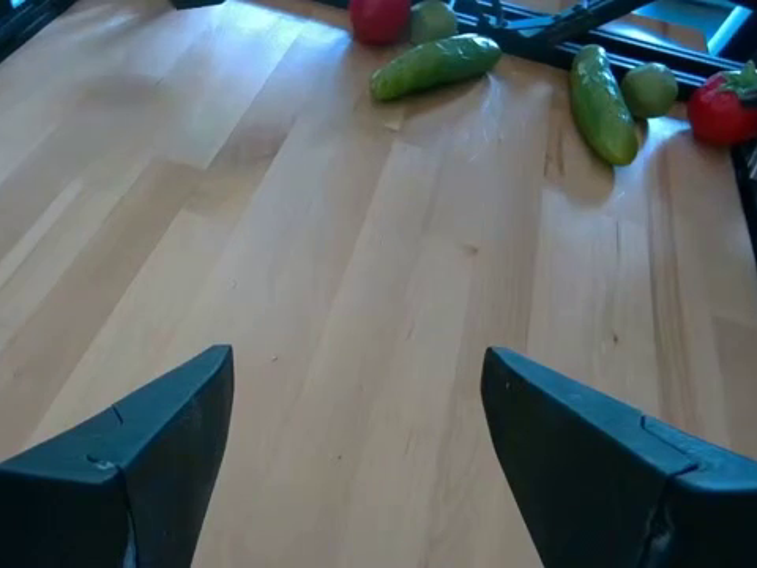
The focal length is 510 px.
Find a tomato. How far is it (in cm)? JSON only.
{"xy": [729, 123], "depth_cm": 49.7}
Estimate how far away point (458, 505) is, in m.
0.30
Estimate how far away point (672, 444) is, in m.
0.07
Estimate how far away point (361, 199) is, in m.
0.44
